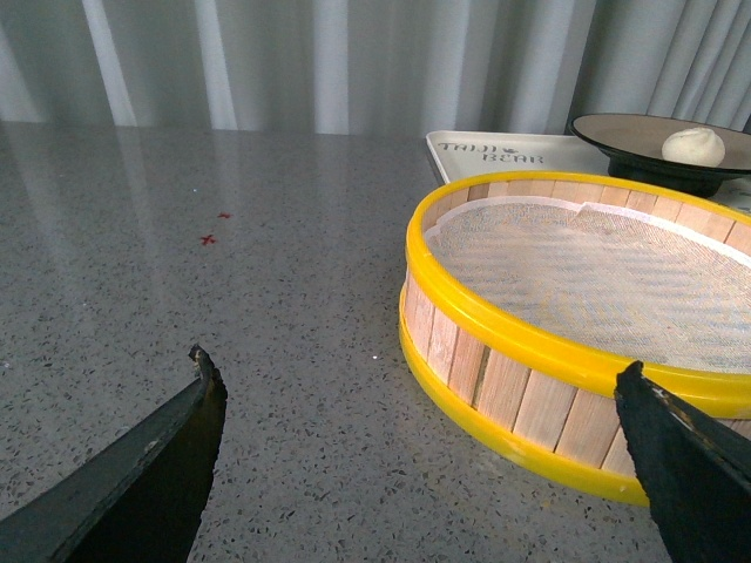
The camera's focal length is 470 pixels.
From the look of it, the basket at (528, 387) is 7.2 in from the camera.
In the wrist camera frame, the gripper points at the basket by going down.
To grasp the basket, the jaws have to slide right.
